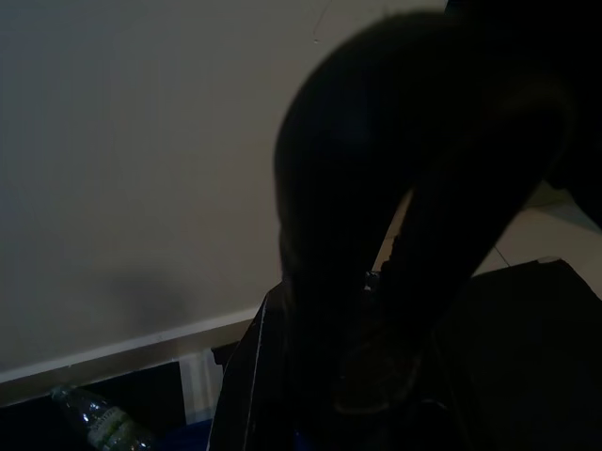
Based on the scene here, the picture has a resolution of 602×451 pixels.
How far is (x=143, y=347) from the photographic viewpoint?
25.67 inches

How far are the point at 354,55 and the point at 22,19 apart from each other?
34.1cm

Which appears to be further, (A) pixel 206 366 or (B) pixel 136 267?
(A) pixel 206 366

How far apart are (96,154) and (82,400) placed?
49.7 centimetres

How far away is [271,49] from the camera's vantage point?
0.353 meters

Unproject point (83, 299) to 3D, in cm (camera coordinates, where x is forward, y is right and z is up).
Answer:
(52.7, -30.3, -10.9)

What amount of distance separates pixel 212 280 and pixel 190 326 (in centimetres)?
13.7

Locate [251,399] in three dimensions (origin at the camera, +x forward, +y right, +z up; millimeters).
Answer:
(63, -8, -30)

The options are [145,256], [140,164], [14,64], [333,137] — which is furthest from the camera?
[145,256]

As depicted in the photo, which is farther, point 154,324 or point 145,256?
point 154,324

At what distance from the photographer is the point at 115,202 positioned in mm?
426

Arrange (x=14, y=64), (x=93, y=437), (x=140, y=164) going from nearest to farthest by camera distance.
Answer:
(x=14, y=64), (x=140, y=164), (x=93, y=437)

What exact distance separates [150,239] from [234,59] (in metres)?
0.250

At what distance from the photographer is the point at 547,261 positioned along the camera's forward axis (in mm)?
879

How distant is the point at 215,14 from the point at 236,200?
0.694 ft

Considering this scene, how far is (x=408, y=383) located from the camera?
0.216 ft

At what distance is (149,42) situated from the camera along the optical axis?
1.056ft

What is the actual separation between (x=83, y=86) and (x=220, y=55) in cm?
12.3

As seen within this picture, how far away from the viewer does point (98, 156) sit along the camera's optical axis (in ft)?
1.254

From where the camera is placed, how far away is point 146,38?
1.047 feet

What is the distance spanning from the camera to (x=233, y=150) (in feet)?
1.377

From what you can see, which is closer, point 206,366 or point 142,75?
point 142,75

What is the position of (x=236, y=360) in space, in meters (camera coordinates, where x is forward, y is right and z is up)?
(0.071, -0.012, -0.026)
